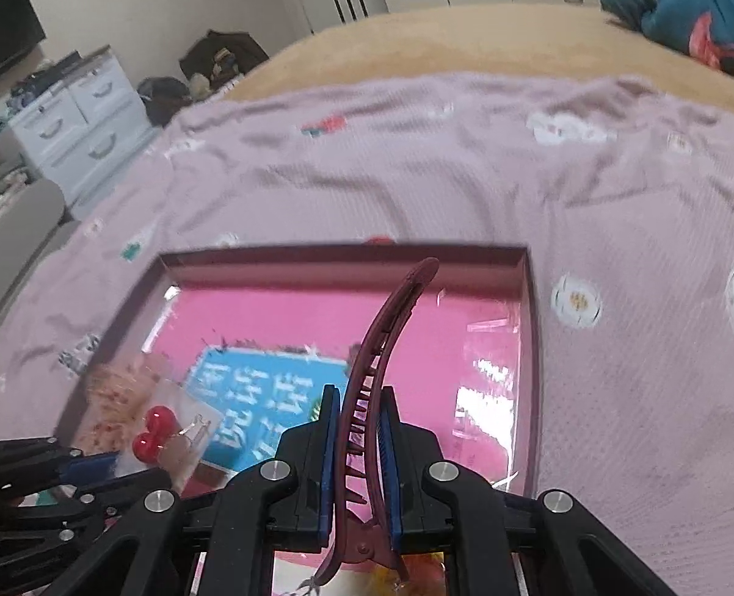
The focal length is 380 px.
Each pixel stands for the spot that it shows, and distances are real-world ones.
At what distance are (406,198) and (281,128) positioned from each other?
10.32 inches

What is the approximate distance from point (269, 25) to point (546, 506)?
10.663 ft

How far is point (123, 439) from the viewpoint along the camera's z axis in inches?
7.77

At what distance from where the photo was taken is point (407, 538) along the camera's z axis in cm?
5.9

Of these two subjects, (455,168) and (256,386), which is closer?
(256,386)

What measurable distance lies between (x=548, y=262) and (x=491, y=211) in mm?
61

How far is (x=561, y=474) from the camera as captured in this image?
15.0cm

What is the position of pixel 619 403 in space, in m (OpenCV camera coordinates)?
(0.133, 0.054, 0.158)

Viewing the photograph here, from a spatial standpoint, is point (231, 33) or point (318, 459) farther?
point (231, 33)

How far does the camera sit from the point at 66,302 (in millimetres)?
358

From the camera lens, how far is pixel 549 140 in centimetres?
30.7

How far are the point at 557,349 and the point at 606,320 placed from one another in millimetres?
38

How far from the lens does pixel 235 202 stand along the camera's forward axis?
0.37 metres

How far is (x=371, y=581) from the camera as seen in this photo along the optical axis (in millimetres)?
140

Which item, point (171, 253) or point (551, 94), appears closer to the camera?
point (171, 253)

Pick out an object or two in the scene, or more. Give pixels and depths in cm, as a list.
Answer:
- dark red hair clip (383, 344): 10.6 cm
- pink strawberry-print bedspread (667, 210): 22.1 cm

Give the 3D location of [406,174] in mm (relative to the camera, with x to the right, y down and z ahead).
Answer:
(35, -109, 315)

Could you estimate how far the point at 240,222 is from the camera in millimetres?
344
